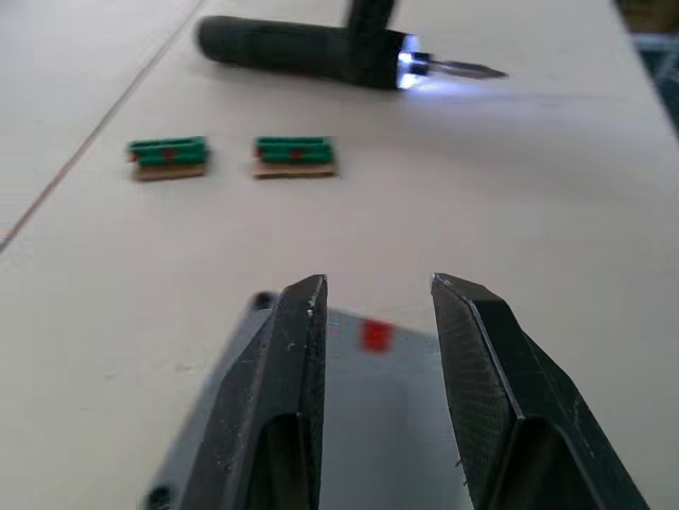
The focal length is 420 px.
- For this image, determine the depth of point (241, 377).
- About 6.6 centimeters.
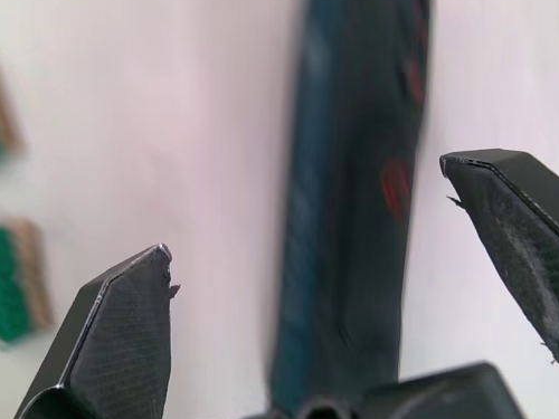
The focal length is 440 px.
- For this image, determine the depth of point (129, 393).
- About 7.4 centimeters.
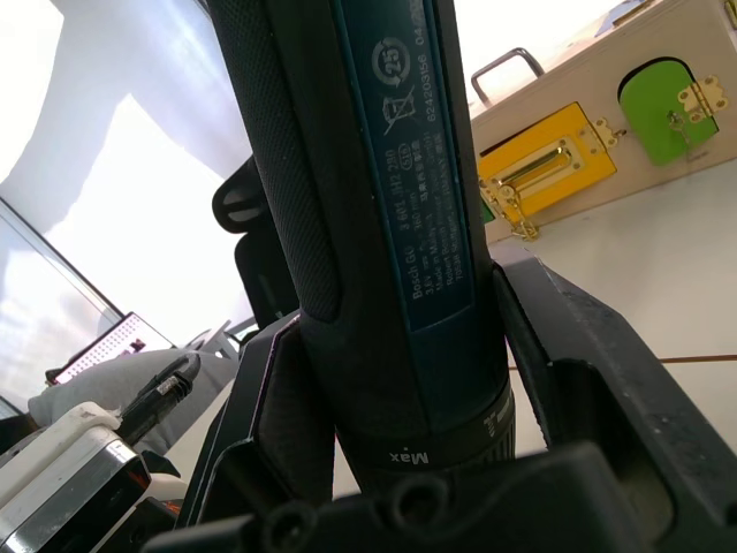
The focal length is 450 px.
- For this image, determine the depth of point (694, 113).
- About 32.4 centimeters.
